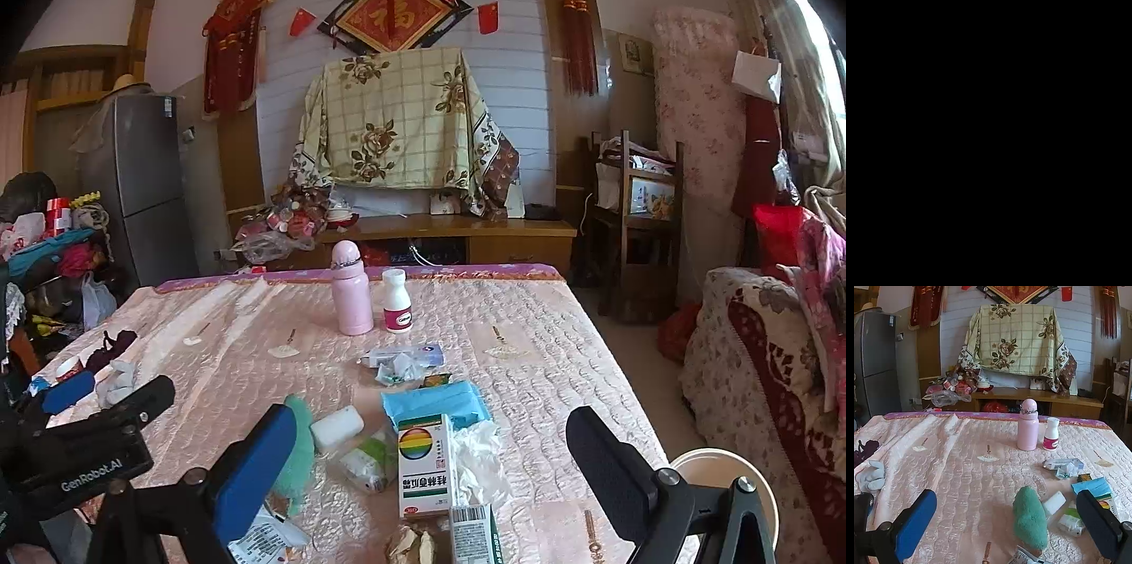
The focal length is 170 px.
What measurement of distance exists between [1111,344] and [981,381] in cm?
156.3

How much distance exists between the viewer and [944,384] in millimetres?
1618

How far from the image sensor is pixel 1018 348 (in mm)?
1524

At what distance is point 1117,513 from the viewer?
0.213 metres

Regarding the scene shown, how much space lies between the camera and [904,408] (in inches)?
84.05

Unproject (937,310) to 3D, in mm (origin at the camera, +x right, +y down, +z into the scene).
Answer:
(-675, -1372, 1535)

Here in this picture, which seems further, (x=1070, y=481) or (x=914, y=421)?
(x=914, y=421)

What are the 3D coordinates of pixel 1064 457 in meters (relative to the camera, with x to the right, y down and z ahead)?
(0.234, 0.101, 0.495)

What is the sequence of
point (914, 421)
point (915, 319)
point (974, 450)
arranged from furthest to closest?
point (915, 319) > point (914, 421) > point (974, 450)

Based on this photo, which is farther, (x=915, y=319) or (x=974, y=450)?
(x=915, y=319)

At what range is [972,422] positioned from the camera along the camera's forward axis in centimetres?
79.0

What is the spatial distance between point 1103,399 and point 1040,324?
1077mm

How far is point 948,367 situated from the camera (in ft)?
5.980

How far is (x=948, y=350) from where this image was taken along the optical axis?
5.734 feet

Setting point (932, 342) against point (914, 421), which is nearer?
point (914, 421)

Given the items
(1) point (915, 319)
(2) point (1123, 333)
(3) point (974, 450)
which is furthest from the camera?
(1) point (915, 319)

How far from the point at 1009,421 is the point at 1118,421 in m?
1.208

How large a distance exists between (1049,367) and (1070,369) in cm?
24.9

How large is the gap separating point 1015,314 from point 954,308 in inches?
28.58

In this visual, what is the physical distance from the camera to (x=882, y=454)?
485 millimetres

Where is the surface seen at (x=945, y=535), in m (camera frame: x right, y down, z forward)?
(-0.097, 0.210, 0.256)

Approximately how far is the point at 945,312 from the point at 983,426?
168.5cm

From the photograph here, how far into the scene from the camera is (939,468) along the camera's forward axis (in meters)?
0.458
